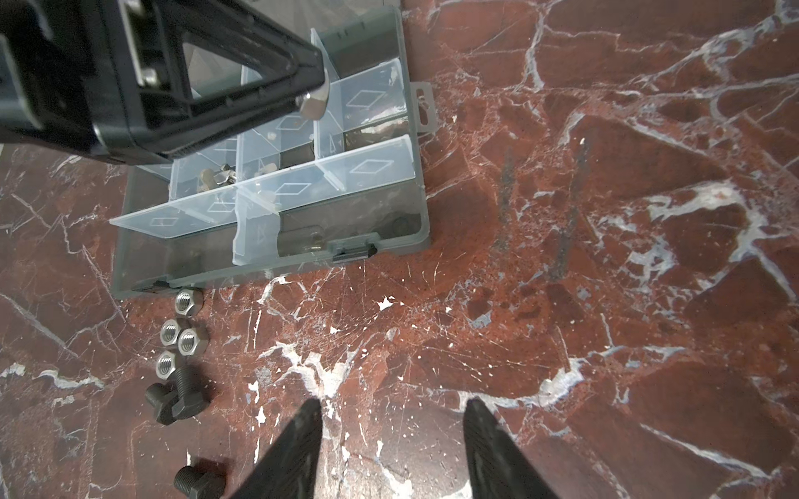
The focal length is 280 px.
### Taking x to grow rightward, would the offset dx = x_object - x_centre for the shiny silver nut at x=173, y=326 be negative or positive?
Negative

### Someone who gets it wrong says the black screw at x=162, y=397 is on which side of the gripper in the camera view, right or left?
Right

